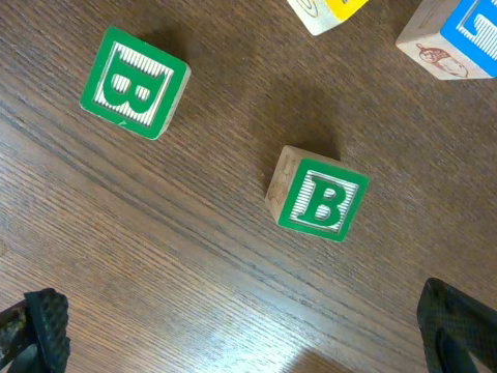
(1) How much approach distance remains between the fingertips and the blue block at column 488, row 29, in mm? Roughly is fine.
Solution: 64 mm
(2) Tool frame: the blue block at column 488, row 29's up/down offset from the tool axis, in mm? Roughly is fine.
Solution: Up by 70 mm
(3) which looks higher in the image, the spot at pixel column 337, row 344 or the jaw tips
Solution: The jaw tips
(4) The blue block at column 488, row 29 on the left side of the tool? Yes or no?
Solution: No
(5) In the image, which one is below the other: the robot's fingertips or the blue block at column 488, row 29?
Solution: The robot's fingertips
